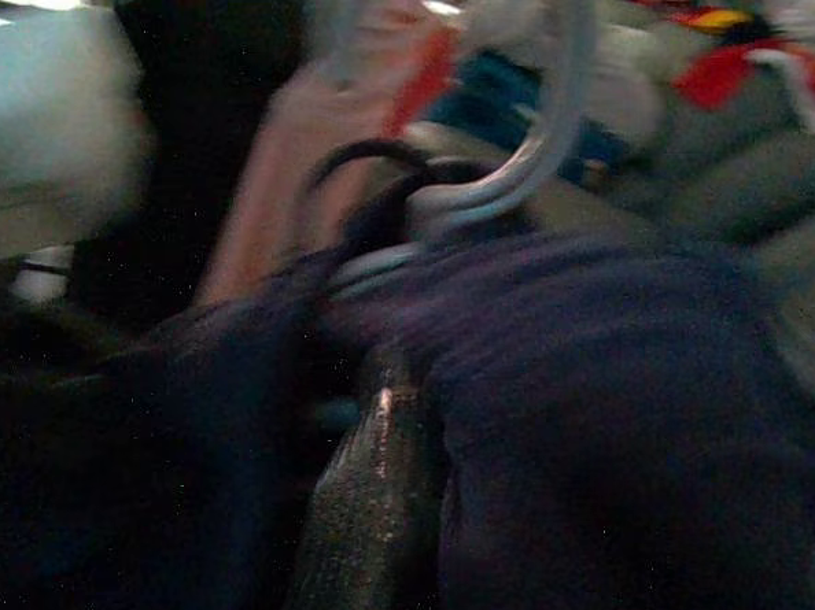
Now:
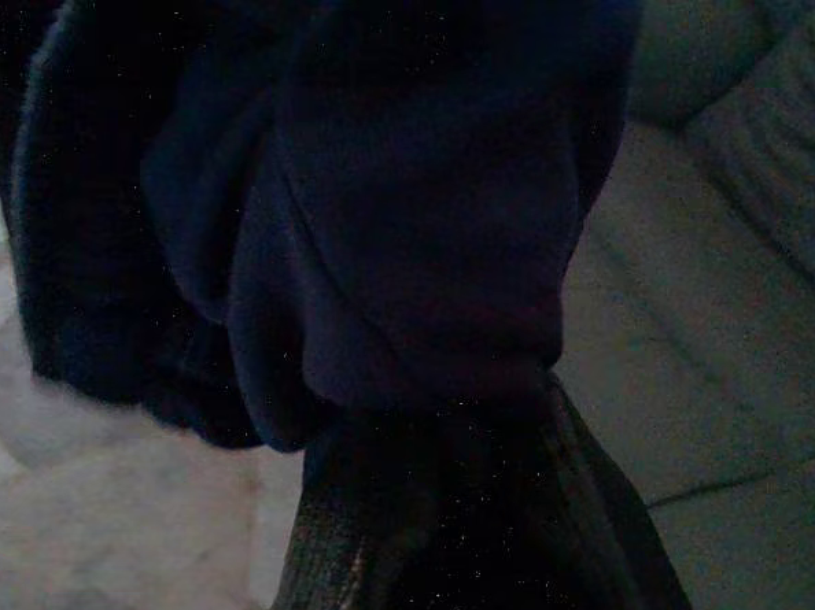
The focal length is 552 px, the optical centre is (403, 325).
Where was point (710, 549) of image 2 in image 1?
out of view
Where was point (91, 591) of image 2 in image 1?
out of view
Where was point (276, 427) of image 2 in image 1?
on the gripper
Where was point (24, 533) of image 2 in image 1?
out of view
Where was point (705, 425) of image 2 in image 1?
out of view
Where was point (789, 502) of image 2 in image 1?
out of view
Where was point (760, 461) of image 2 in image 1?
out of view
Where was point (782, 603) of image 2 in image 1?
out of view
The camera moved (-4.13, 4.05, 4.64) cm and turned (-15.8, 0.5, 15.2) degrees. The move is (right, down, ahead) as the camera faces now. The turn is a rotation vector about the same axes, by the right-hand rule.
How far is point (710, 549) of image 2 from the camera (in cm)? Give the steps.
Same point in image 1: out of view, so can't triangulate
Depth ~ 36.6 cm
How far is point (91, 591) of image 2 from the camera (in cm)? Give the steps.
Same point in image 1: out of view, so can't triangulate
Depth ~ 61.2 cm
